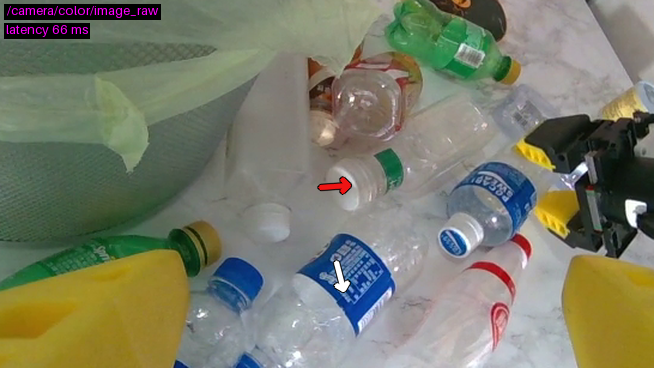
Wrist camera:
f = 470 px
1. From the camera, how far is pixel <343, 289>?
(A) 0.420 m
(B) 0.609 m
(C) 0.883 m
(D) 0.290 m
D
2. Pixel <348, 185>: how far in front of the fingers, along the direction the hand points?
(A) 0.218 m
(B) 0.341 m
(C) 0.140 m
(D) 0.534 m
A
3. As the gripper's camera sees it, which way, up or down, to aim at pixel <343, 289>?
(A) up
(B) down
B
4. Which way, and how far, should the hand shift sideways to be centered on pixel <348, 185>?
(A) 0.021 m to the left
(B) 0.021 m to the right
A
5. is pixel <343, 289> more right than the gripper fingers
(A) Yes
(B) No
B
